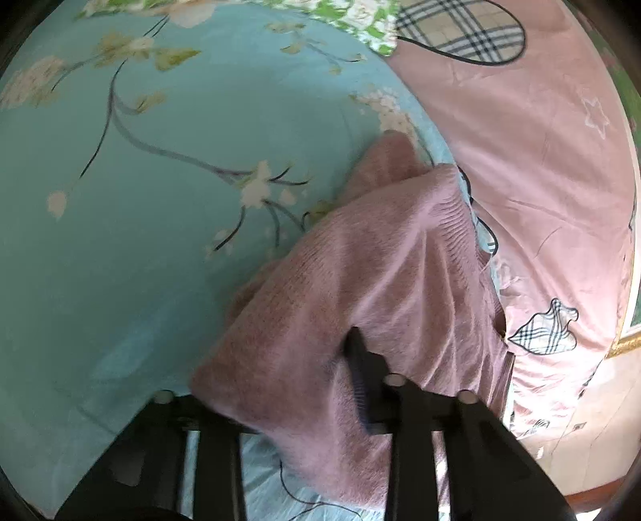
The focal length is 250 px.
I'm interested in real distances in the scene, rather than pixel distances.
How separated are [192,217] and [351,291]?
3.26 inches

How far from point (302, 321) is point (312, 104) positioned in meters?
0.167

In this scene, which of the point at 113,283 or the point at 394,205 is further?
the point at 394,205

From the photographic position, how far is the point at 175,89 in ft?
0.333

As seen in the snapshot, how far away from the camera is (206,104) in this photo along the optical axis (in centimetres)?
11.5

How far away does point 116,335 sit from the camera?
0.075m

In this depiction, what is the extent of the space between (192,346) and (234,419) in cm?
4.6

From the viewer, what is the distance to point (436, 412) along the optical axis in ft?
0.211

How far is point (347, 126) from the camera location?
0.604 feet

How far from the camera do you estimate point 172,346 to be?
0.090 m

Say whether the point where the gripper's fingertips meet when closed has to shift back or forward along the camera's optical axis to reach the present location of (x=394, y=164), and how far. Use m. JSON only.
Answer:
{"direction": "forward", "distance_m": 0.044}

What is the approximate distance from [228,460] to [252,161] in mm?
142

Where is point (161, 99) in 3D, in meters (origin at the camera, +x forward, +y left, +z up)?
(0.096, 0.089, 0.097)

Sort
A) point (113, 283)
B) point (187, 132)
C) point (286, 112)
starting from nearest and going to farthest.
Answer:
1. point (113, 283)
2. point (187, 132)
3. point (286, 112)

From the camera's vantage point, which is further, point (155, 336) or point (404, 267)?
point (404, 267)

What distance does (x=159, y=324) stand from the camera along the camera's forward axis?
89 millimetres

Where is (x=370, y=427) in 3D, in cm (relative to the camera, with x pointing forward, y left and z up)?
(6.5, -1.7, -5.0)

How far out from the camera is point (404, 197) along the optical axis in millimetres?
138

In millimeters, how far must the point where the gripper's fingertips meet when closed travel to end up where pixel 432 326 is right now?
81

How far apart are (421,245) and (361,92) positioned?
0.532 feet

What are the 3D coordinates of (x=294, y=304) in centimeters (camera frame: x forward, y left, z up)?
(9.0, 0.8, -1.3)

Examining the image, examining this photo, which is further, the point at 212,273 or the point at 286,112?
the point at 286,112

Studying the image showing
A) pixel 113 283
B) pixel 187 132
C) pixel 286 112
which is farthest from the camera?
pixel 286 112

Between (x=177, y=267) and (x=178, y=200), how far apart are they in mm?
32

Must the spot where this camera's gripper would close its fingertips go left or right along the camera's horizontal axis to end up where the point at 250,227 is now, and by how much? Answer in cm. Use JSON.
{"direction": "left", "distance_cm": 3.4}

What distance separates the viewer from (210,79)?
11.6 centimetres

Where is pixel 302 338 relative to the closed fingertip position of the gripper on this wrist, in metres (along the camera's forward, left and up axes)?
(-0.041, 0.005, 0.009)
